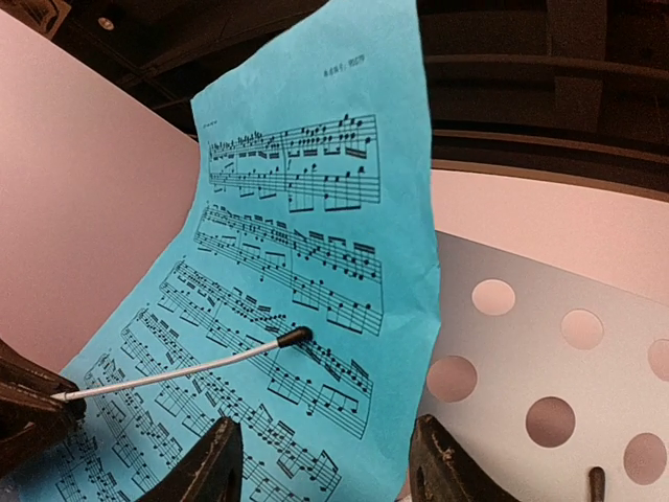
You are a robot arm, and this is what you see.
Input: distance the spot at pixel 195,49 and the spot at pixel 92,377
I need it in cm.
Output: 318.5 centimeters
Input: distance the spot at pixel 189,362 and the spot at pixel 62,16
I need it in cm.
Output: 335.5 centimeters
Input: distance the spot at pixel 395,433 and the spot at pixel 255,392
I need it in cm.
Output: 6.5 centimeters
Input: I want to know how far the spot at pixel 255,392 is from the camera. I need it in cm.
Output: 14.8 centimeters
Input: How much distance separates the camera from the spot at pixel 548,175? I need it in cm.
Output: 220.9 centimeters
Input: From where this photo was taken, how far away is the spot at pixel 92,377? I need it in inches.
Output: 7.4 inches
